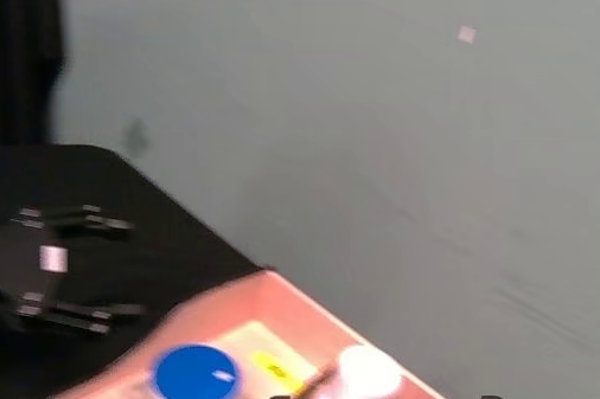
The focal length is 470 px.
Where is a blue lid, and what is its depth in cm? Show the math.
Position in the image: (195, 377)
Endpoints: (152, 376), (240, 376)
Size in pixels = 240 - 152 = 88 px
Actual size ~ 4.9 cm
Distance = focal length * actual size / size in pixels = 470 * 4.9 / 88 = 26.2 cm
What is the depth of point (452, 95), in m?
0.450
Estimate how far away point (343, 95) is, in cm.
52.0
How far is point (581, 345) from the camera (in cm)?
43.6
